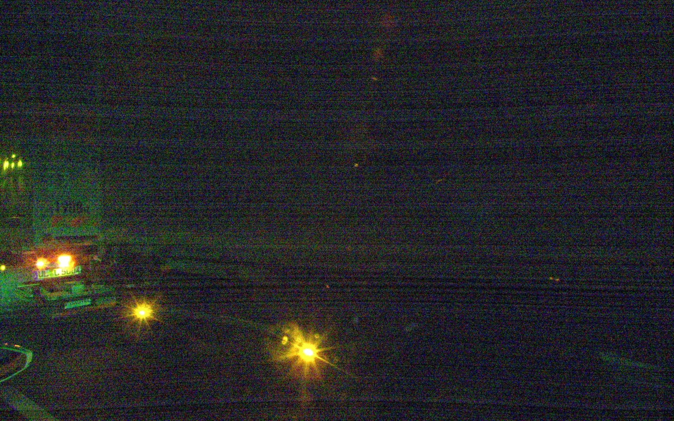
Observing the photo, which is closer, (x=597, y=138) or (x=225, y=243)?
(x=597, y=138)

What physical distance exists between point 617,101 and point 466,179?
0.57m

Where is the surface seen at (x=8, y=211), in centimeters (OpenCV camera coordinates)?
(-427, -6, 448)

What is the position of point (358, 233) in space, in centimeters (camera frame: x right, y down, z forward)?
(10, 8, 171)

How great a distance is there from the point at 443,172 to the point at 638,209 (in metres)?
0.69

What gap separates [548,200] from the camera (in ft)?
4.25

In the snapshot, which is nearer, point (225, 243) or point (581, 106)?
point (581, 106)

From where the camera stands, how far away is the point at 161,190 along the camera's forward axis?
8.91ft

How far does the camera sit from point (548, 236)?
4.24ft

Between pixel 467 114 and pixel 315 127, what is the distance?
0.82 meters

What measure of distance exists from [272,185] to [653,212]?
1.72 metres

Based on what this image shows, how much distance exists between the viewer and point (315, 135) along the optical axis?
200 centimetres

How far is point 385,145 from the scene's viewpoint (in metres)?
1.65

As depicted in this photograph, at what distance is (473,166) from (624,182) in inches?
20.1

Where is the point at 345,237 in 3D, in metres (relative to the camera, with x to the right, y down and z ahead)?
(0.04, 0.10, 1.74)

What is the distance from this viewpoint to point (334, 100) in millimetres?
1796

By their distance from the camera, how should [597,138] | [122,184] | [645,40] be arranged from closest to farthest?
[645,40]
[597,138]
[122,184]

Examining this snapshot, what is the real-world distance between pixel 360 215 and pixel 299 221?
18.9 inches

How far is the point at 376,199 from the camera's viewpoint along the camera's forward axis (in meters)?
1.66

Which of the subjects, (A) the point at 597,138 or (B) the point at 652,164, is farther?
(A) the point at 597,138

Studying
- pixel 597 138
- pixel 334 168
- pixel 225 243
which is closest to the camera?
pixel 597 138

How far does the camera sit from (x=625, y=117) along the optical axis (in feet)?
3.98

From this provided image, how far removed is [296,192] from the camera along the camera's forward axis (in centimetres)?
207
